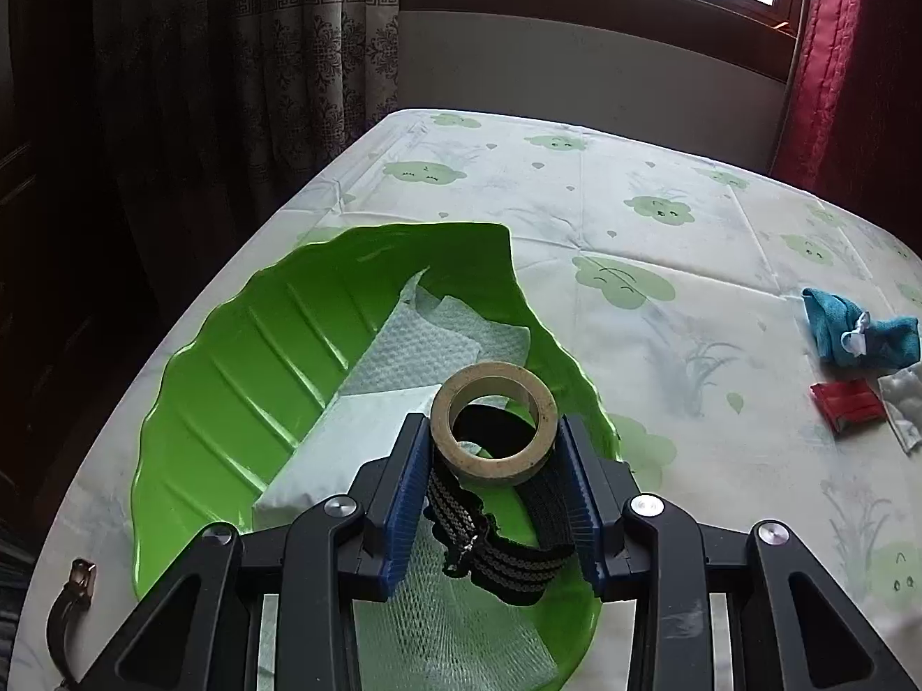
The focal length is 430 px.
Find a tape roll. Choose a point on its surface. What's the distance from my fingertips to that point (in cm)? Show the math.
Where the fingertips would meet: at (495, 425), depth ≈ 13.1 cm
Tape roll: at (477, 381), depth ≈ 12.6 cm
Forward = object depth - fingertip depth = 12.6 - 13.1 = -0.5 cm
Right of the fingertips ≈ -0.6 cm
Down from the fingertips ≈ -1.5 cm
Distance = √(forward² + right² + down²) = √((-0.5)² + (-0.6)² + (-1.5)²) = 1.7 cm
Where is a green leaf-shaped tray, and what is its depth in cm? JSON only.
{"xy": [243, 393], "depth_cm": 16.3}
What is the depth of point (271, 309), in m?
0.184
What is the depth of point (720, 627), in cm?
12.3
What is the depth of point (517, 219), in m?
0.309
